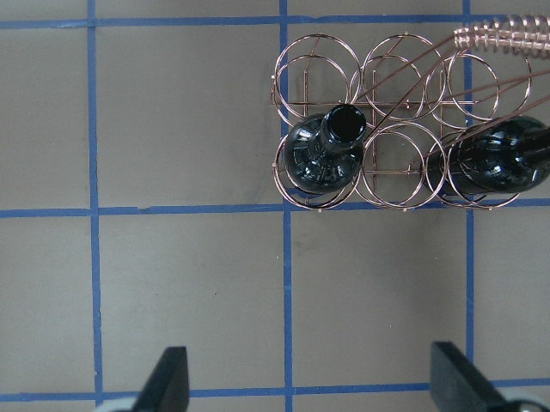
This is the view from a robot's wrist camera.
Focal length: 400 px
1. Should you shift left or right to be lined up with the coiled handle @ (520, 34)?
right
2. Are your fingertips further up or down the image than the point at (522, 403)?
up
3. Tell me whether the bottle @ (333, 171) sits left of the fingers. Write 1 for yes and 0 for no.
0
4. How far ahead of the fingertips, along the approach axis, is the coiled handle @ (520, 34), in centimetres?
3.9 cm
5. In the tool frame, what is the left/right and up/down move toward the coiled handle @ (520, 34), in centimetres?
right by 10.3 cm, up by 13.7 cm
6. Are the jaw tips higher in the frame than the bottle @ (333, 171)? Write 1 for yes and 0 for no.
0
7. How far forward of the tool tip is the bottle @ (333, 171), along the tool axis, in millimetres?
185 mm
